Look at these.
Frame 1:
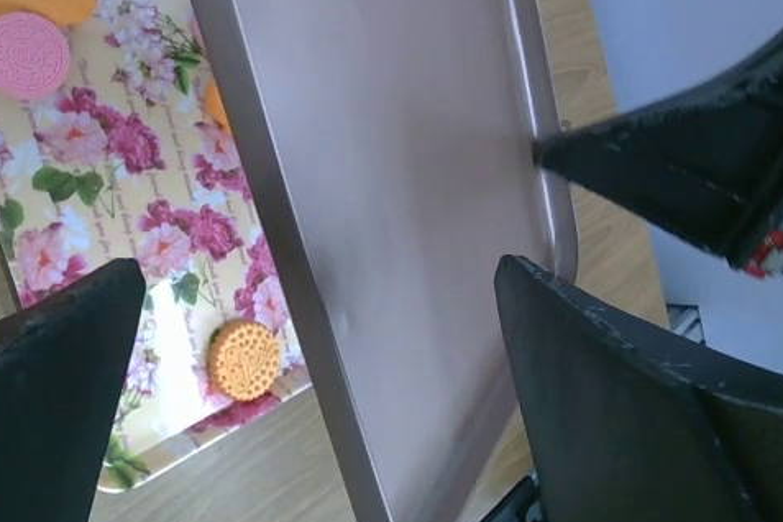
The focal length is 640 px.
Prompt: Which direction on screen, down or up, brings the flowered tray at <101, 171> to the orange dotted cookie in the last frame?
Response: down

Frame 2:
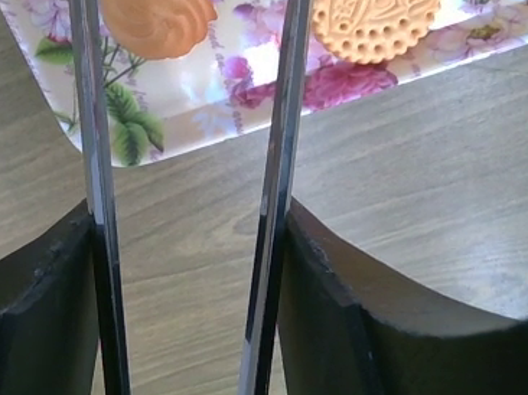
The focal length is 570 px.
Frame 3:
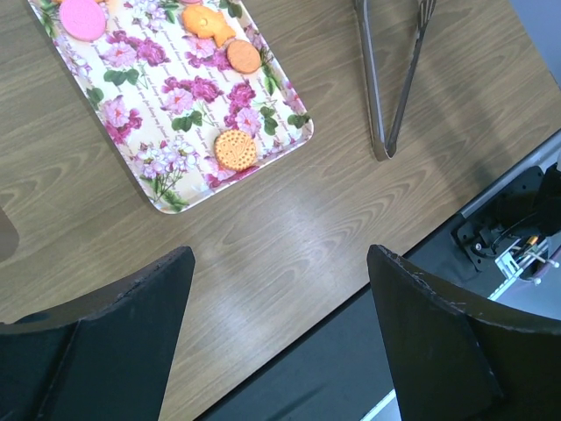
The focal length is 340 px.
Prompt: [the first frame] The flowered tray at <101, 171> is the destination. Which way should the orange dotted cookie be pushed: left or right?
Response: left

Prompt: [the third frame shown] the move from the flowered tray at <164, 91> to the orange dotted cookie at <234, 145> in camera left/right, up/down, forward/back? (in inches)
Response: right 3.2, down 2.4, forward 0.2

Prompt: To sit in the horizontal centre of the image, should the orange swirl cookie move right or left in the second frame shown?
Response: right

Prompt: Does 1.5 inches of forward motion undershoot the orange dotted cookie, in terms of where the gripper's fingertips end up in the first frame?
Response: Yes

